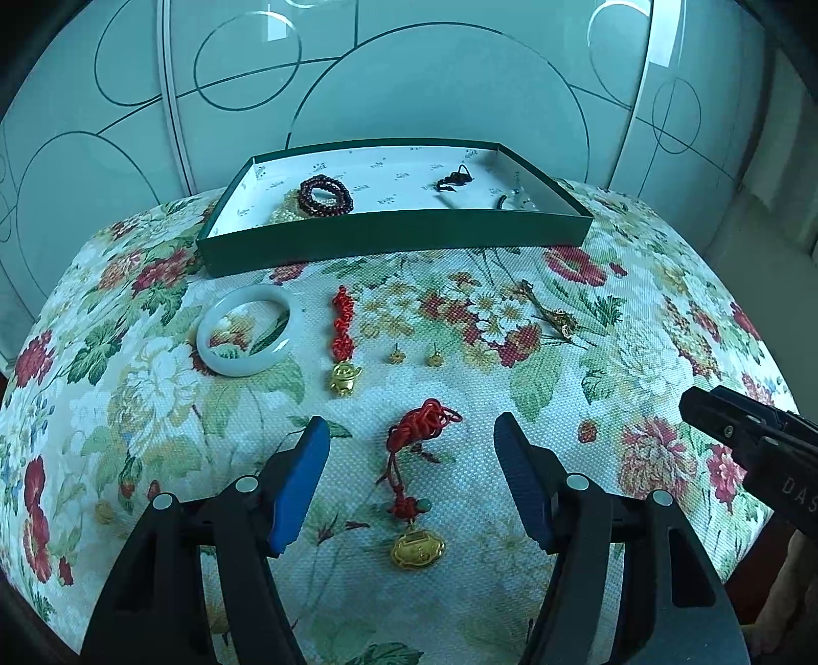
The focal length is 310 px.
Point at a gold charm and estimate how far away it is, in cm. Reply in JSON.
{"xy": [345, 372], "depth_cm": 15.5}
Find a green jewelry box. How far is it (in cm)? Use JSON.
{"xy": [390, 176], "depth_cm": 32.9}
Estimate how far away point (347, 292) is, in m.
0.202
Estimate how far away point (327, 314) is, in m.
0.188
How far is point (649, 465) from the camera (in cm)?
13.0
